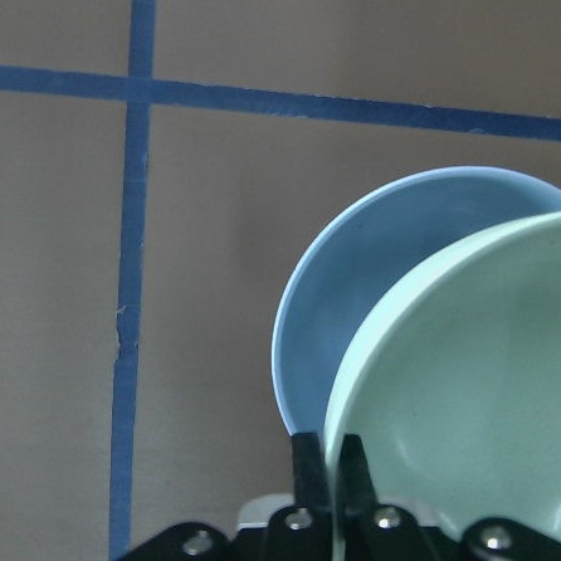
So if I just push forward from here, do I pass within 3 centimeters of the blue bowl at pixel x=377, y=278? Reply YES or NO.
NO.
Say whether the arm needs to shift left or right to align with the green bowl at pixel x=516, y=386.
right
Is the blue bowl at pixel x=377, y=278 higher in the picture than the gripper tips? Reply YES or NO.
YES.
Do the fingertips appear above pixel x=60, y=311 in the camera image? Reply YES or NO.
NO.
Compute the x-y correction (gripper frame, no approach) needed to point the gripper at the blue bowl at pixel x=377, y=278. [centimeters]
2.8 to the right and 4.1 up
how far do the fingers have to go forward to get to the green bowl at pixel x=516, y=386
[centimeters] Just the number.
2.8
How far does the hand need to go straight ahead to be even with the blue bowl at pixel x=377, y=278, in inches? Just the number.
3.5
